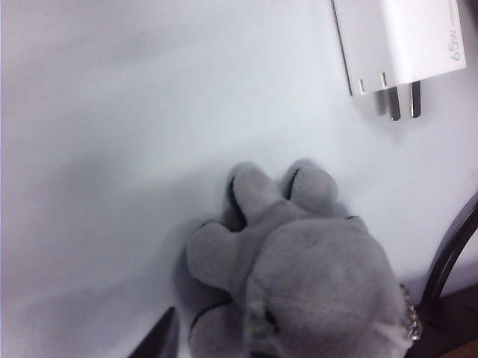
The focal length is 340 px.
Is the octopus near (x=314, y=283) or the white charger near (x=403, y=42) nearer my end effector? Reply in plain English. closer: the octopus
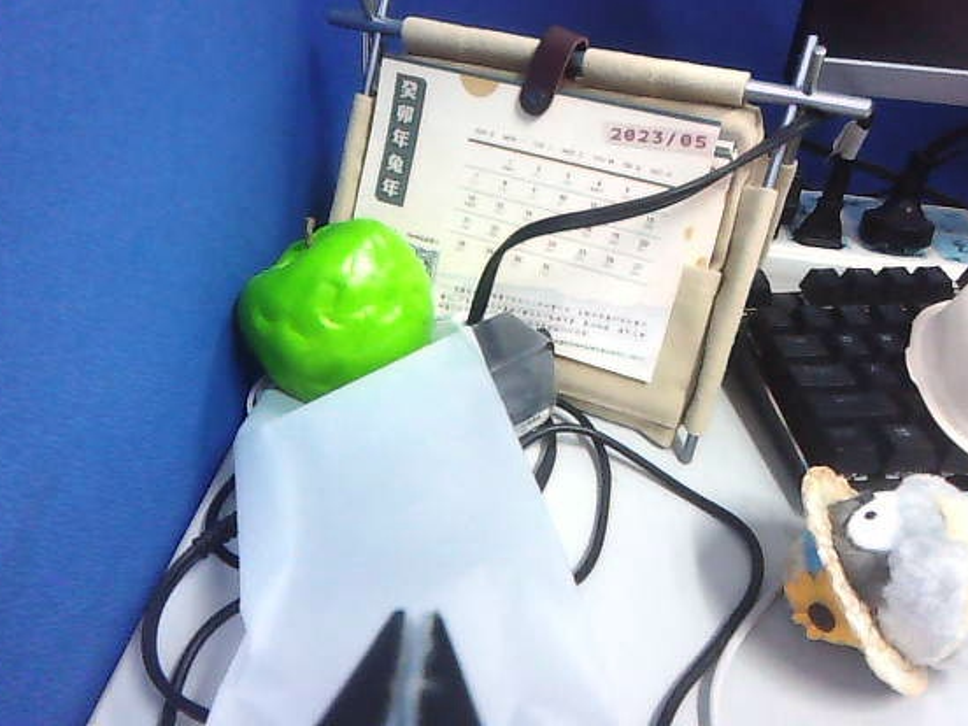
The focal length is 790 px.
Is the green apple or the calendar nearer my end effector? Reply in plain English. closer: the green apple
